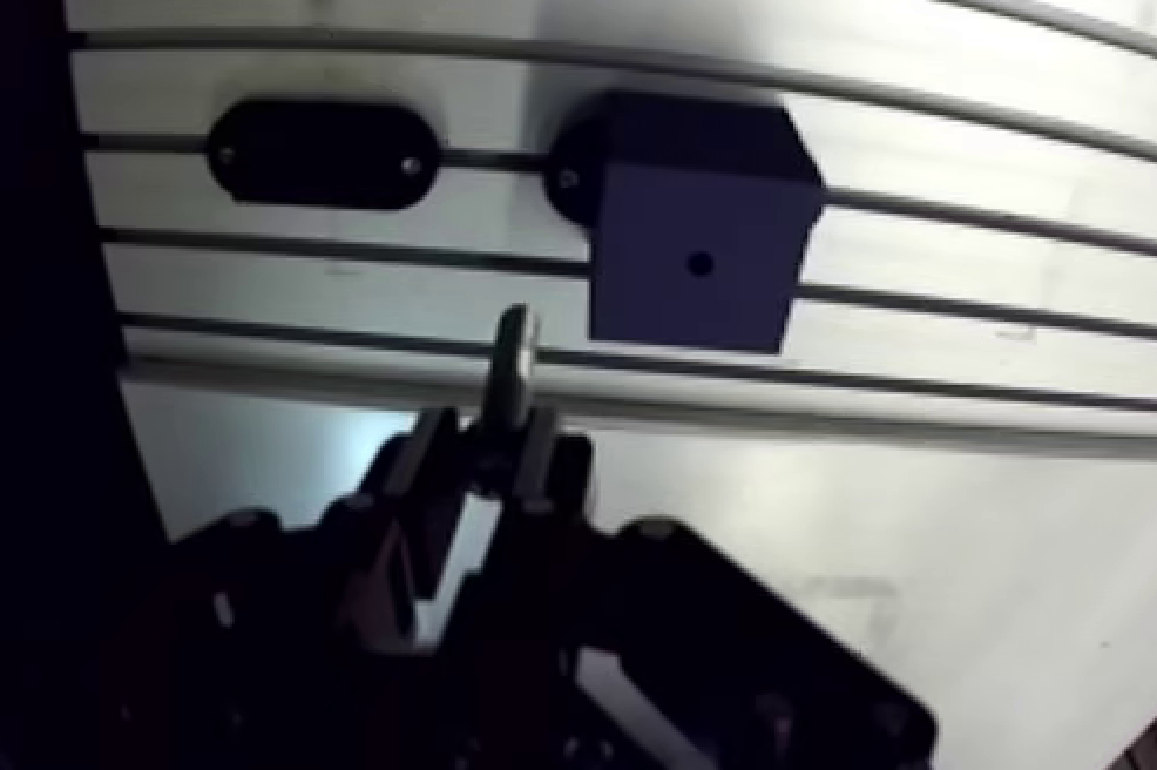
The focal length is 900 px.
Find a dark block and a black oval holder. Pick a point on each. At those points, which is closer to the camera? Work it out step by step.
Dark block: at (714, 191), depth ≈ 30.4 cm
Black oval holder: at (303, 151), depth ≈ 34.6 cm
Comparison: 30.4 < 34.6
Closer: dark block
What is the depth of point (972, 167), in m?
0.375
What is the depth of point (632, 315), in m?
0.332
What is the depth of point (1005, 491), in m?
0.484
